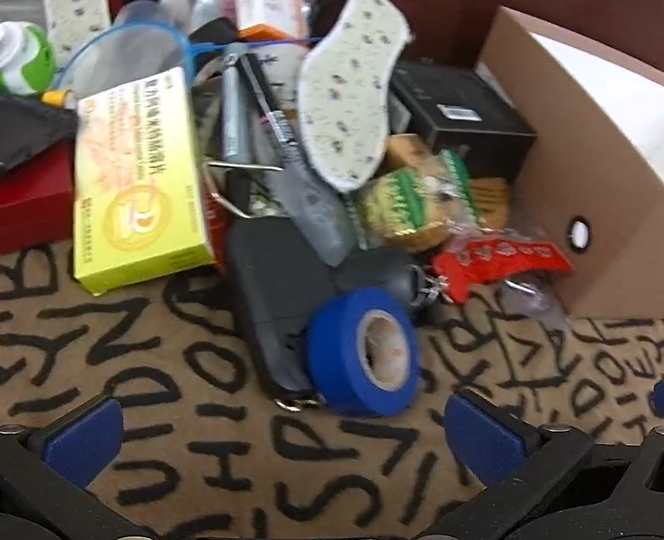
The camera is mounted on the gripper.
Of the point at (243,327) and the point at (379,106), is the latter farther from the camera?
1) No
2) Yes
2
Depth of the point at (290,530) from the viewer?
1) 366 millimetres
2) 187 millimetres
2
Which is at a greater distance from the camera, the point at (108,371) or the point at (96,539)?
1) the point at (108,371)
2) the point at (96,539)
1
